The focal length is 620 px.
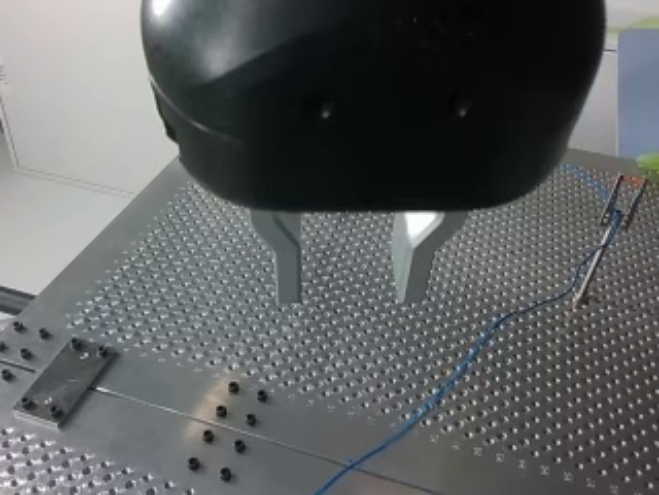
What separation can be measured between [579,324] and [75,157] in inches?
68.86

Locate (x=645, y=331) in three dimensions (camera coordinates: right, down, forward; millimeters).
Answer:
(358, 95, 727)

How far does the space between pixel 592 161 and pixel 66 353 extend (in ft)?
2.791

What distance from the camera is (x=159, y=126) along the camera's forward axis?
1.857 meters

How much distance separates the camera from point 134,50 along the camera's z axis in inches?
67.81

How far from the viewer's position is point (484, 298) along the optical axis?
29.56 inches

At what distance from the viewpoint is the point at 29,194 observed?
2031mm

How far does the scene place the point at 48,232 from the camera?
6.210ft

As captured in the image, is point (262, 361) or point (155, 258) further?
point (155, 258)

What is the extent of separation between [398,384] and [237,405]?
0.534 feet

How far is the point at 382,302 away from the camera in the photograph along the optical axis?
0.729 meters

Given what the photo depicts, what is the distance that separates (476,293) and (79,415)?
0.460 meters

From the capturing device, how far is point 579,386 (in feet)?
2.135

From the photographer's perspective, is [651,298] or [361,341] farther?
[651,298]

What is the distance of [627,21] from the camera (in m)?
1.472

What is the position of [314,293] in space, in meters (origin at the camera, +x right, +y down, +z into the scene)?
(-0.018, 0.054, 0.731)

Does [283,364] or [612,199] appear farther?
[612,199]

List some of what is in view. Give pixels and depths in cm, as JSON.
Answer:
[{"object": "clip post", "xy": [608, 238], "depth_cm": 71.1}]
